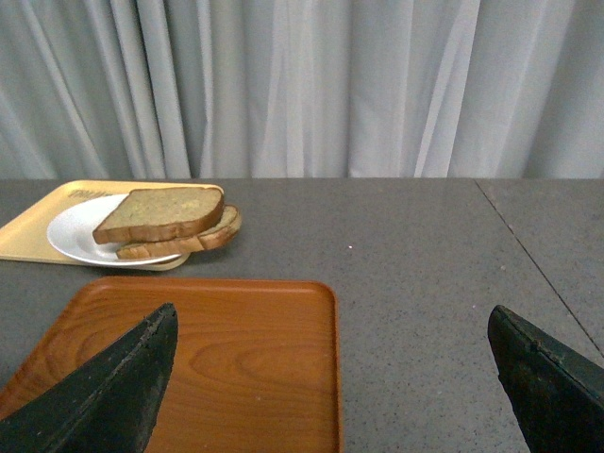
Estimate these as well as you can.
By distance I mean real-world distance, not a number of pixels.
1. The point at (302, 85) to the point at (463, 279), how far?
Around 15.2 inches
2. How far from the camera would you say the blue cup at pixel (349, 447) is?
No blue cup visible
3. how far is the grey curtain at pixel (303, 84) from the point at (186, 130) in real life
Around 8.9 inches
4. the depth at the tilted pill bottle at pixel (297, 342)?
Tilted pill bottle not visible
